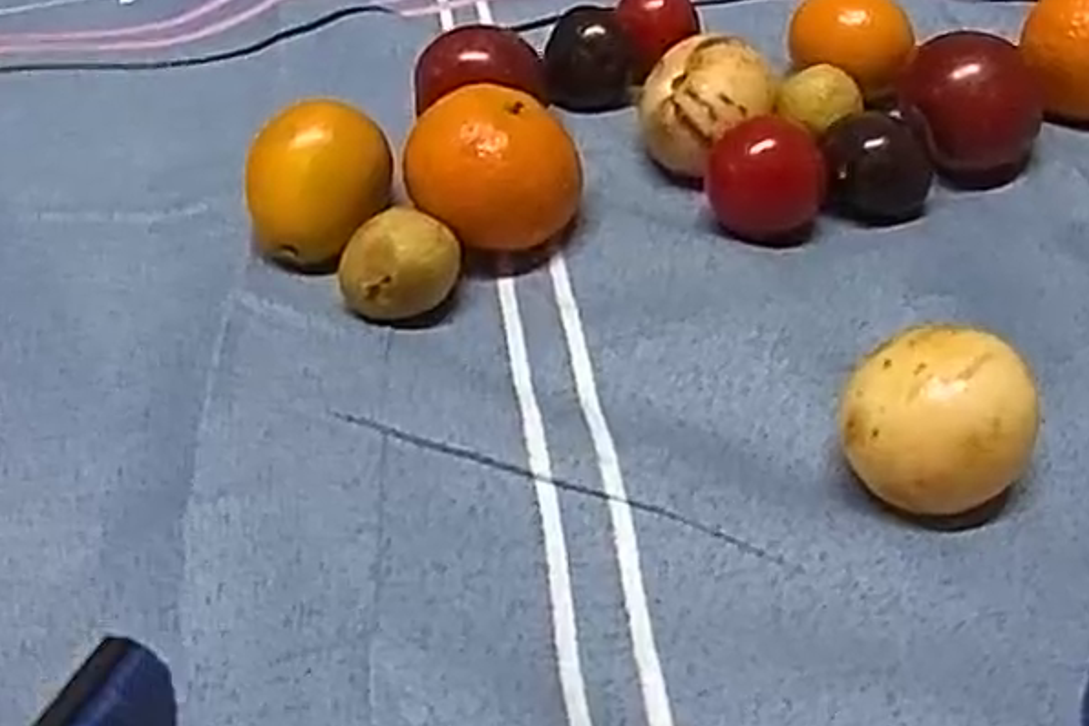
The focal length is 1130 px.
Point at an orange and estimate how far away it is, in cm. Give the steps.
Location: (488, 156)
Edges: (431, 105), (560, 234)
Span in the image = sqrt((560 - 431)**2 + (234 - 105)**2) = 182 px
True span ~ 4.5 cm
Depth = focal length * true span / span in the image = 1130 * 4.5 / 182 = 27.9 cm
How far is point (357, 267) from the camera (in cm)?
25.6
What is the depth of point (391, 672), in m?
0.18
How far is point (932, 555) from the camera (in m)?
0.20
